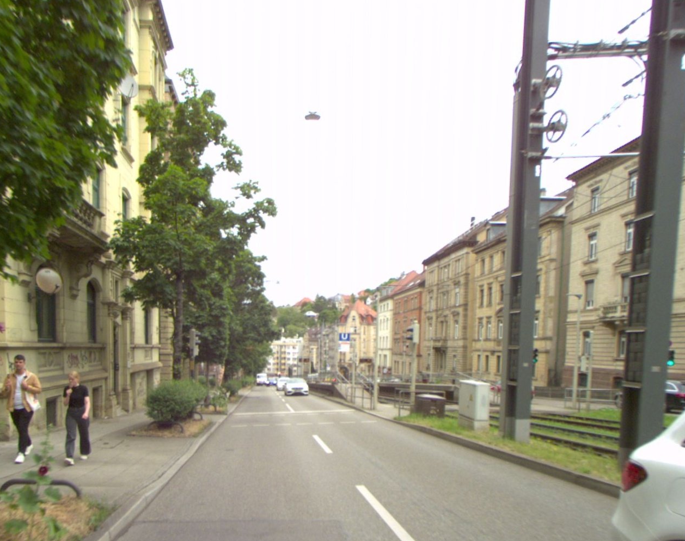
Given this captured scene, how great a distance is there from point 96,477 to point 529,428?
6.63 meters

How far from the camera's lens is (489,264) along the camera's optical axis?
184 feet

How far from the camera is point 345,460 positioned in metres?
9.51

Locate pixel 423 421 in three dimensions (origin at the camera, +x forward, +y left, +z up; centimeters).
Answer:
(1509, -239, -462)

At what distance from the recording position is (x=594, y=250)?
40443mm

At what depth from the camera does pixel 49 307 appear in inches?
465

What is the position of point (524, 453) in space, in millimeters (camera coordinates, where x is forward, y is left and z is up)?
(3501, -1236, -1279)

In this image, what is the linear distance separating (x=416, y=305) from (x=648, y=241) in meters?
73.7

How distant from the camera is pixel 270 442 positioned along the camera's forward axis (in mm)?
12113

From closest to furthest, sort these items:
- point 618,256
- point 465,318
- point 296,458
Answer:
point 296,458
point 618,256
point 465,318

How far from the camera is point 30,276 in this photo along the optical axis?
4.12 metres

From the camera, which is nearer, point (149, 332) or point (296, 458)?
point (296, 458)

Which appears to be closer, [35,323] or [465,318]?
[35,323]

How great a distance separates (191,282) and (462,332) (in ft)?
164

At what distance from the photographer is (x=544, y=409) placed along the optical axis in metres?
3.59

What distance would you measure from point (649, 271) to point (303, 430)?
10.3m

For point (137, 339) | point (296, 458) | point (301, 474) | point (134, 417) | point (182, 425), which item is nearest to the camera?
point (301, 474)

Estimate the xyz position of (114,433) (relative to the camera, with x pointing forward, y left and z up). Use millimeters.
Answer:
(11671, 6001, -4163)

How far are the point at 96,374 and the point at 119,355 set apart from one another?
2.86 metres

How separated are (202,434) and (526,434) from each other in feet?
33.7

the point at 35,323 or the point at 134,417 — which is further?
the point at 134,417

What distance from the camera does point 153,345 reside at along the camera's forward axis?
22.2 metres

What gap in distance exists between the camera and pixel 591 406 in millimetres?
3043
